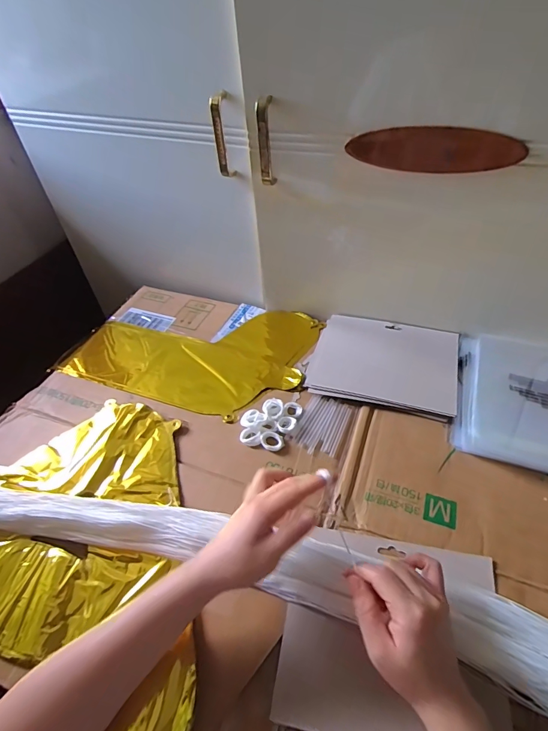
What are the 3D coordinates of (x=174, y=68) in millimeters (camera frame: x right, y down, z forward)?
(-346, -1030, 1390)

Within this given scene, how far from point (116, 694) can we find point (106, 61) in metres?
1.532

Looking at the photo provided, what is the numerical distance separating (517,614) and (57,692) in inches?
15.26

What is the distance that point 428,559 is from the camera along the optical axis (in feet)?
1.169

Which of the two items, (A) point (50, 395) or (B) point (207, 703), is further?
(A) point (50, 395)

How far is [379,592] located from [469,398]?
31.0 centimetres

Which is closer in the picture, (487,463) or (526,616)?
(526,616)

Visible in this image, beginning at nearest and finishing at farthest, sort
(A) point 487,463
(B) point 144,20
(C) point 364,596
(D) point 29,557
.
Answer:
(C) point 364,596 → (D) point 29,557 → (A) point 487,463 → (B) point 144,20

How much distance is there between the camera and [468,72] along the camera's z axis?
564mm

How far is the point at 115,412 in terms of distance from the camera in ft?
1.815

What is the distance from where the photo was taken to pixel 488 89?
56.4 cm

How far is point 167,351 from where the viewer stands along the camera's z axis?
0.638 metres

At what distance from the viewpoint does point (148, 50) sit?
1297 mm

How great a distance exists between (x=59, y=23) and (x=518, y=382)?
4.541ft

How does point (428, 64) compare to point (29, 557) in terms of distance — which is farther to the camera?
point (428, 64)

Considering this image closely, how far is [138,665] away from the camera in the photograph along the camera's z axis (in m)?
0.326

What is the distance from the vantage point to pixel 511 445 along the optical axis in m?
0.485

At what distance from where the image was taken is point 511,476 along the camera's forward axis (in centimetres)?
47.0

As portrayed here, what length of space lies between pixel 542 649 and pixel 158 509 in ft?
1.237

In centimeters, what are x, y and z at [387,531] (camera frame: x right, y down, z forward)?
(12.2, 17.9, 43.2)

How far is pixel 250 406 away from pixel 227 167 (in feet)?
1.104

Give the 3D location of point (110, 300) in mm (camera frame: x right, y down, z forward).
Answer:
(-410, -161, 1002)

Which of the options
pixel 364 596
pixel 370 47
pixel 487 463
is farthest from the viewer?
pixel 370 47
